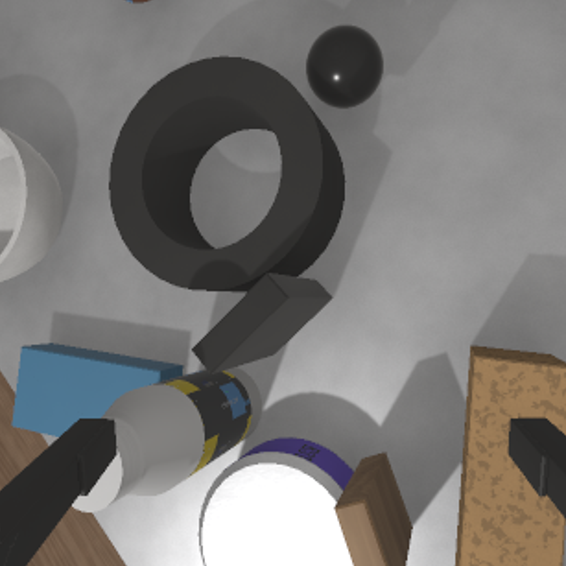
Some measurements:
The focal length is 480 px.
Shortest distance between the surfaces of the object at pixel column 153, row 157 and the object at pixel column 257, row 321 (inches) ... 0.3 inches
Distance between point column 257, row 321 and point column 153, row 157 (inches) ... 4.6 inches
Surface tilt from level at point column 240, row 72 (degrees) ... 0 degrees
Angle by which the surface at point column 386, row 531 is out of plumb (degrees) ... 1 degree
